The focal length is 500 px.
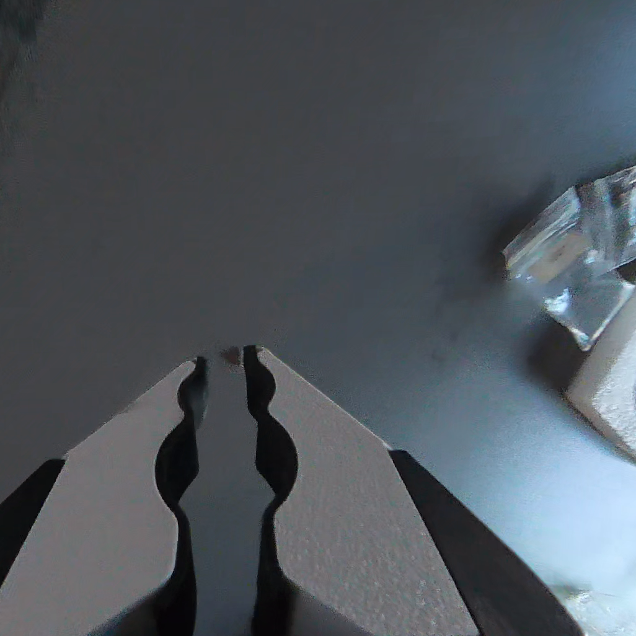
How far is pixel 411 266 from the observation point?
0.702 feet

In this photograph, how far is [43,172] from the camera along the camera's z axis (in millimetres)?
140

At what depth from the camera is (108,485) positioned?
79mm

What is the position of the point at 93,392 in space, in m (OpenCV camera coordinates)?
(-0.074, 0.025, 0.153)

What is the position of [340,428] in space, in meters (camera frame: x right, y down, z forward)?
(0.004, 0.024, 0.102)

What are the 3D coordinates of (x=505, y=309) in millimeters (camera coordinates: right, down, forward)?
(81, 0, 245)

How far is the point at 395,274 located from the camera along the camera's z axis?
21.0 centimetres

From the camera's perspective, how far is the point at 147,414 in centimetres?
10.0

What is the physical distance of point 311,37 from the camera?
178 mm

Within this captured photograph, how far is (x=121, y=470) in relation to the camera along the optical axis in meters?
0.083

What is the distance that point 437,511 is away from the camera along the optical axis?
83 mm

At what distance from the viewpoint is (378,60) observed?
0.192 meters
